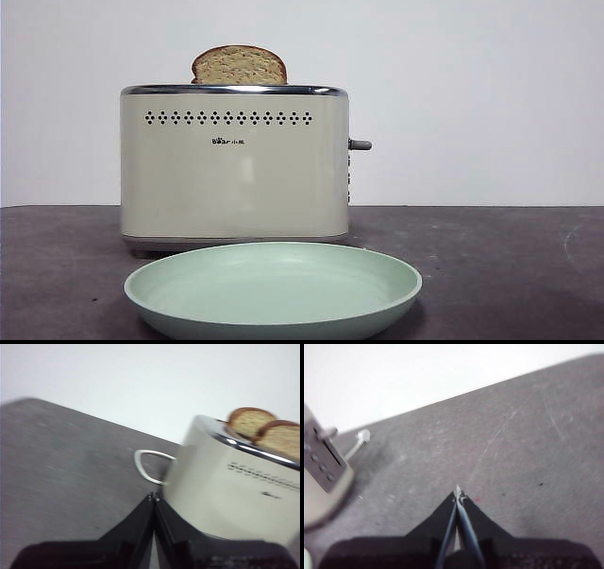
Identify whether the toaster located at (323, 480) is left or right of the gripper in the image. Answer in a sentence.
To line up with the toaster located at (323, 480), the gripper must shift left.
How far must the end effector move forward until its tips are level with the toaster located at (323, 480)? No need to be exact. Answer in a sentence.
Measured along the approach axis, the fingertips are short of the toaster located at (323, 480) by 201 millimetres.
